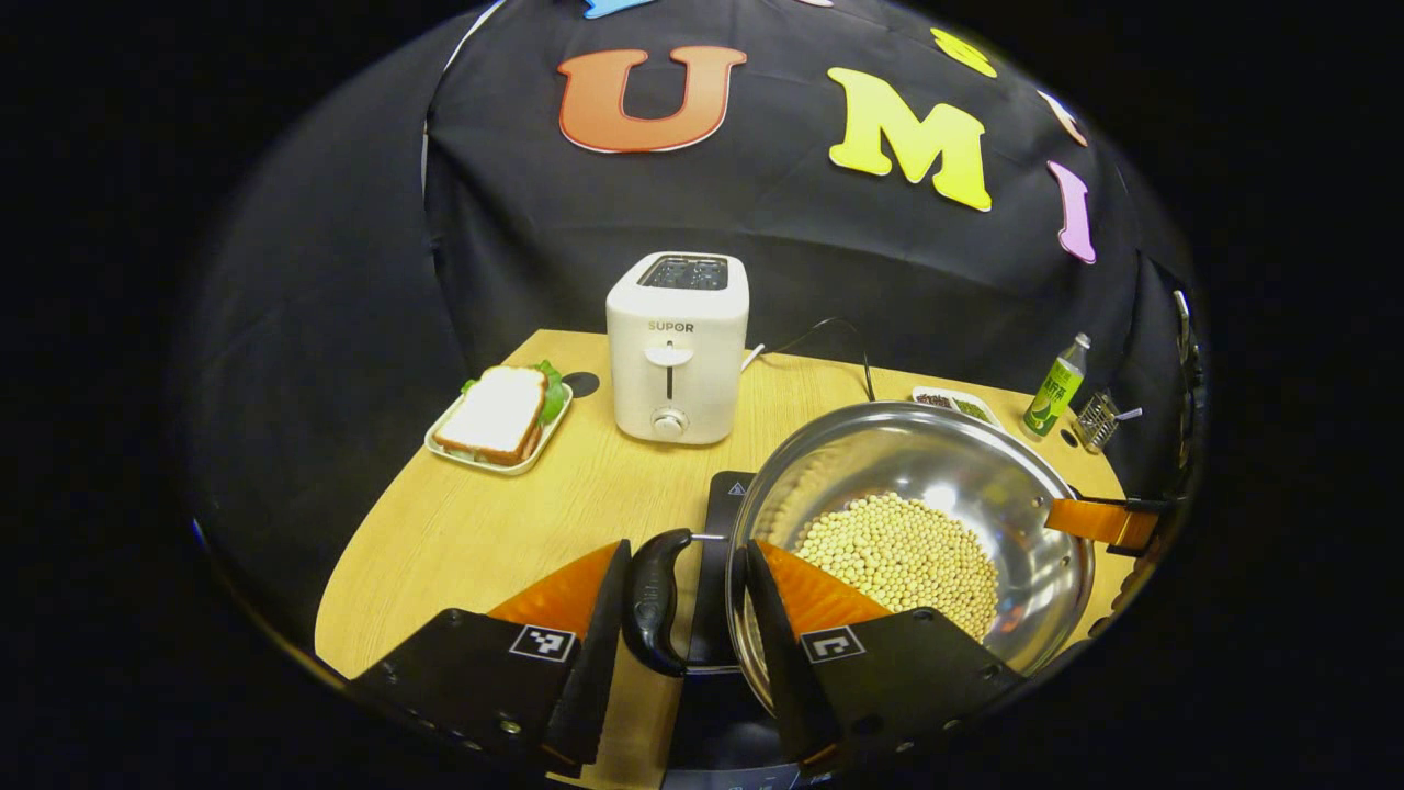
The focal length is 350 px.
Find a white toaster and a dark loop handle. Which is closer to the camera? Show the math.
White toaster: pixel (680, 300), depth ≈ 26.1 cm
Dark loop handle: pixel (650, 585), depth ≈ 11.1 cm
Comparison: 11.1 < 26.1
Closer to the camera: dark loop handle
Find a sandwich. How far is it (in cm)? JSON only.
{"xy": [509, 407], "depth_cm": 29.8}
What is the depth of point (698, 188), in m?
0.464
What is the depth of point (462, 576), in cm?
18.5
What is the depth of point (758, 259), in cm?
52.6
